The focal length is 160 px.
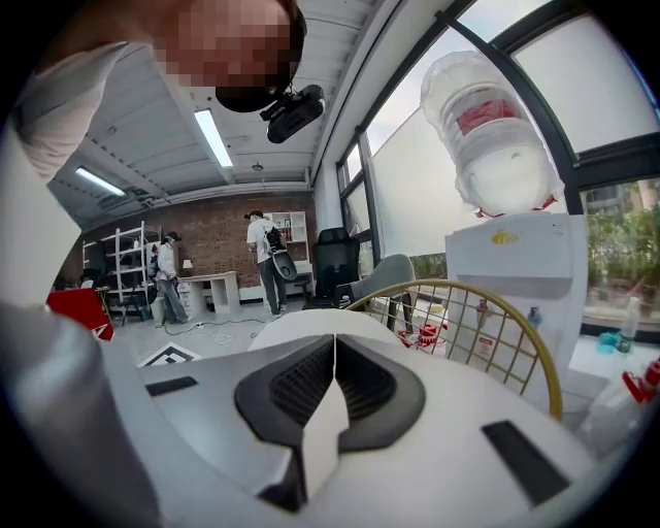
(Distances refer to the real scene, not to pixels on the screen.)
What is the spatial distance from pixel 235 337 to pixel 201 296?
1879 mm

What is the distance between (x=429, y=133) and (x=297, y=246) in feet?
9.766

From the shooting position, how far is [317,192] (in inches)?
123.95

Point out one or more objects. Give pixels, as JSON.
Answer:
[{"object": "cushion", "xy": [309, 324]}]

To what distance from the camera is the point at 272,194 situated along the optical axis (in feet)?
10.667

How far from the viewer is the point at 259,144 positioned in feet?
6.763

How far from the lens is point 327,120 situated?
1.633 metres

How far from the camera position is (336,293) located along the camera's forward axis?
3.281 ft

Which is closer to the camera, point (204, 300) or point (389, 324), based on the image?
point (389, 324)

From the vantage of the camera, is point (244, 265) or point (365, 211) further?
point (244, 265)

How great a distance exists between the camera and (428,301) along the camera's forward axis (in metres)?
1.133

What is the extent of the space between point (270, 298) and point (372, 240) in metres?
1.711

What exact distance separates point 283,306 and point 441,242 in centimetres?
232.3

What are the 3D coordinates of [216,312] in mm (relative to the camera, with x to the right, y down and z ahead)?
(-2239, 940, 2396)

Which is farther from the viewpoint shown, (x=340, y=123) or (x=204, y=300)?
(x=204, y=300)

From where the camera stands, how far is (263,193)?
10.452 ft

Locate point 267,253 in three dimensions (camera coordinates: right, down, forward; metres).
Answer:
(-1.007, -0.134, 2.156)

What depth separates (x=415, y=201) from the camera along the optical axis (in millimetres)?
1246
